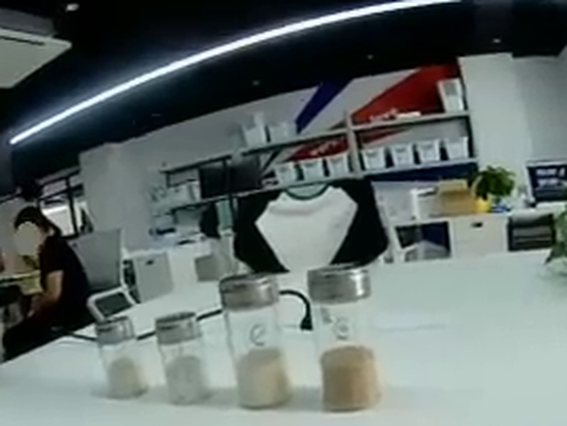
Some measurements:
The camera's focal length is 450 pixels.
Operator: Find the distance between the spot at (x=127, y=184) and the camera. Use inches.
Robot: Its depth is about 219 inches.
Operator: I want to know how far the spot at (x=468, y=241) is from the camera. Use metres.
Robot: The spot at (x=468, y=241) sits about 2.67 metres away.
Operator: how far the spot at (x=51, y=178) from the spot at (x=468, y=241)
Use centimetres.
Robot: About 526 centimetres.
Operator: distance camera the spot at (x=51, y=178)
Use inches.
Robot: That's 219 inches.
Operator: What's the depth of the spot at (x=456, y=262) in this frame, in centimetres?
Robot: Its depth is about 106 centimetres.
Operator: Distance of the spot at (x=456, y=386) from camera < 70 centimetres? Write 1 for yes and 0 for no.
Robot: 1
